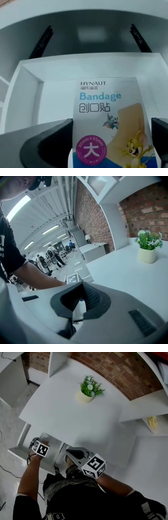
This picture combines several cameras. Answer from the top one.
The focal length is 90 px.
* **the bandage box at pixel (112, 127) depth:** 3.5 in
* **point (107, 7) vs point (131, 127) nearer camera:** Point (107, 7)
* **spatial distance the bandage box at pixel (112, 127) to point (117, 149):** 1.0 in
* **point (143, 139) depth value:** 2.8 in
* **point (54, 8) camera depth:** 2.0 in
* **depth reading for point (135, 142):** 2.9 in
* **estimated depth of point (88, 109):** 4.1 in
